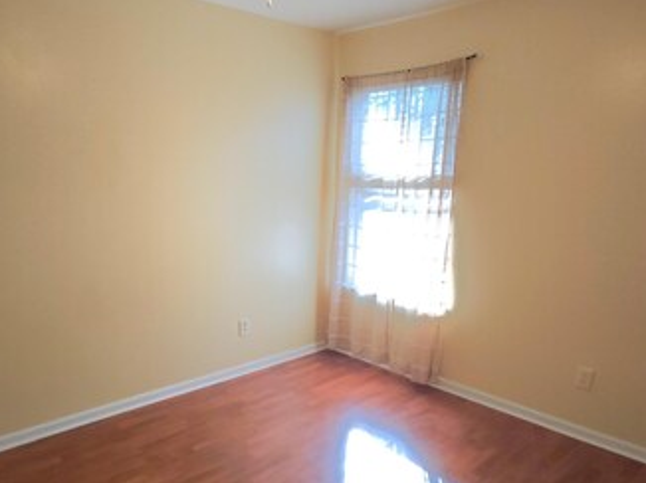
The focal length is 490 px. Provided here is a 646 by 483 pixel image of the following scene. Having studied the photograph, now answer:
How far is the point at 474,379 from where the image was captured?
3.23 metres

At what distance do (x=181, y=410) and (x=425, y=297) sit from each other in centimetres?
179

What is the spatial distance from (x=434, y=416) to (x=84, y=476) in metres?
2.02

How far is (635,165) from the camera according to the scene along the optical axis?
2614 mm

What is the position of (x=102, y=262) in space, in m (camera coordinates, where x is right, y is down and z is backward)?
(-1.28, 0.14, -2.77)

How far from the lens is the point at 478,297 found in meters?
3.21

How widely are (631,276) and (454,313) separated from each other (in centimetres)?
105

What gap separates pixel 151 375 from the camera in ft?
9.94

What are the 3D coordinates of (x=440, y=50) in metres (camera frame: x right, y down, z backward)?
(0.72, -1.15, -3.34)

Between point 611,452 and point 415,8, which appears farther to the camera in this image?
point 415,8

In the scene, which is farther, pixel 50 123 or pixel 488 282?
pixel 488 282

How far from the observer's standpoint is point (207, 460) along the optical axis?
93.3 inches

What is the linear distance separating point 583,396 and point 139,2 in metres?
3.31

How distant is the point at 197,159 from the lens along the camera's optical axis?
3154mm

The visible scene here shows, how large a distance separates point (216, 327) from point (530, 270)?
81.1 inches

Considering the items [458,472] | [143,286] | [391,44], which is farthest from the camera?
[391,44]

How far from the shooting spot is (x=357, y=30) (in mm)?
3790

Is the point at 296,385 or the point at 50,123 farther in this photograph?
the point at 296,385

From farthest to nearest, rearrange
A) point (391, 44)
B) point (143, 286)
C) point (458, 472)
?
point (391, 44) → point (143, 286) → point (458, 472)

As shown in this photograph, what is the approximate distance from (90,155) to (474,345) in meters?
2.60

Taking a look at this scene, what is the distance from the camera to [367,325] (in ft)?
12.6

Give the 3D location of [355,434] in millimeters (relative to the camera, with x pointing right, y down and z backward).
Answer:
(183, 1132, -2700)

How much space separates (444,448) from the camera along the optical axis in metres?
2.60
